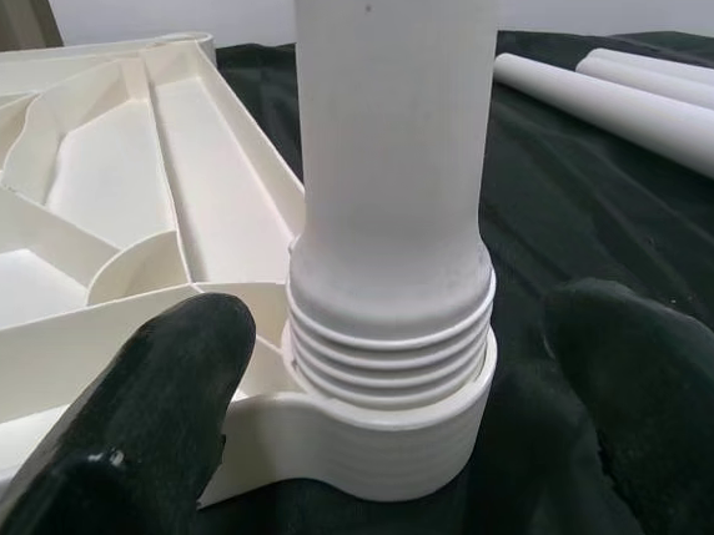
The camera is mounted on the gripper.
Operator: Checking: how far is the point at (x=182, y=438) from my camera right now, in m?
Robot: It's roughly 0.068 m from the lens.
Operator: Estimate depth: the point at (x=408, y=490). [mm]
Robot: About 111 mm.
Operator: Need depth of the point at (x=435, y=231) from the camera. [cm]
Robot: Roughly 8.5 cm from the viewpoint.
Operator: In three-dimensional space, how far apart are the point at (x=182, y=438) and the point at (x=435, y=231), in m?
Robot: Close to 0.050 m.
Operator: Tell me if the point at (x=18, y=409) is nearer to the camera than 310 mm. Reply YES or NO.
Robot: YES.
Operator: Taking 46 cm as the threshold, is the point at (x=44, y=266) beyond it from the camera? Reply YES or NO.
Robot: NO.
